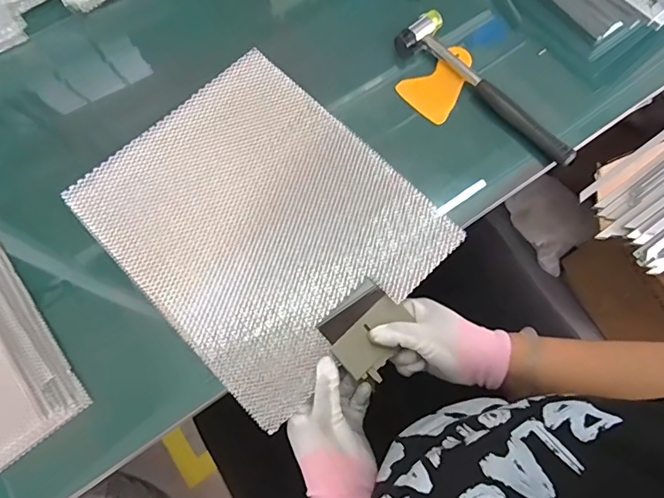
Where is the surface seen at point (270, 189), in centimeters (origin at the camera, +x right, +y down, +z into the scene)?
(-6.8, -6.5, 51.6)

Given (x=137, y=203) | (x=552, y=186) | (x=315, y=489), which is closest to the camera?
(x=315, y=489)

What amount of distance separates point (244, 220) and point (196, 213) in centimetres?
5.3

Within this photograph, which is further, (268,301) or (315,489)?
(268,301)

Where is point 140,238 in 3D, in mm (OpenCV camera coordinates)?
(-200, -11, 495)

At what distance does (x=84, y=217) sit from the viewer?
496 millimetres

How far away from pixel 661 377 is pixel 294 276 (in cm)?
35.1

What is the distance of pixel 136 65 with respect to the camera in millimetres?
1163

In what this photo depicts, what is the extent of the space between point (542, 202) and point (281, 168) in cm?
84.2

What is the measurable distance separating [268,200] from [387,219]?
0.13 metres

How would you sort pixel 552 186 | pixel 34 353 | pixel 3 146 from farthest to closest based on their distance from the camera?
1. pixel 552 186
2. pixel 3 146
3. pixel 34 353

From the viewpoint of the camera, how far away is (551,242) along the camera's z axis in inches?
46.71

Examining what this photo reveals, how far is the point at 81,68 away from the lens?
3.588ft

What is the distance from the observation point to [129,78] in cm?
116.8

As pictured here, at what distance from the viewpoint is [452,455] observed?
12.49 inches

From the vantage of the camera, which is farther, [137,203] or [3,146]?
[3,146]

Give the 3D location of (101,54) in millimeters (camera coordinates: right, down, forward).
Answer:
(-535, -452, 1100)

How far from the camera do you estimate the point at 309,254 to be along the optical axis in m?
0.49

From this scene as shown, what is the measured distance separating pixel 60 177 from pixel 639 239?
3.441 ft

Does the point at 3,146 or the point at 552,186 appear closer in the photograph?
the point at 3,146

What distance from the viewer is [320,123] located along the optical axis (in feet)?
1.73

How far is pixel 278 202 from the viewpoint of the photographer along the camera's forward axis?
1.678ft

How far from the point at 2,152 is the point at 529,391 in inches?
38.51
